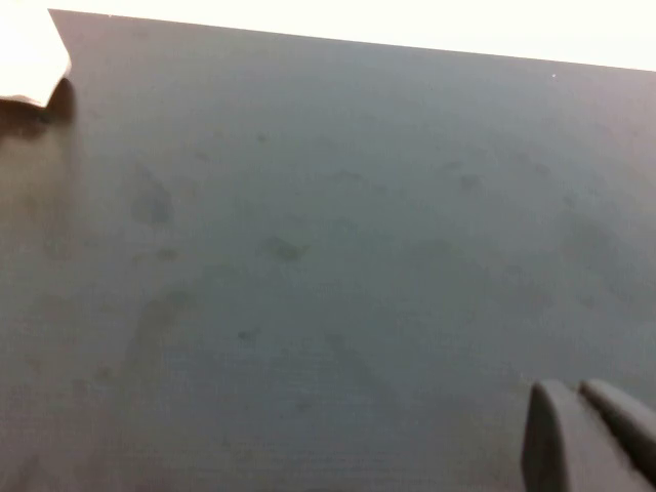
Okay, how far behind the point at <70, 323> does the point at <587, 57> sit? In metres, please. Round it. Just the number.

0.32

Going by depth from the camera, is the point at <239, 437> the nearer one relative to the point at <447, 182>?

yes

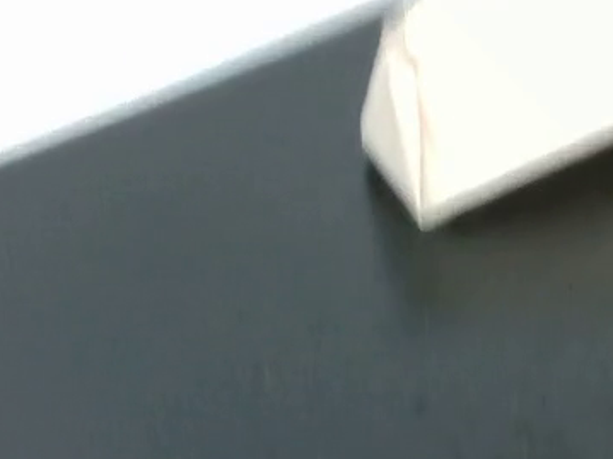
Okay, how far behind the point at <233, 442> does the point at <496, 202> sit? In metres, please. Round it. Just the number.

0.08

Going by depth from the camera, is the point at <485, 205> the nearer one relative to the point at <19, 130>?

yes

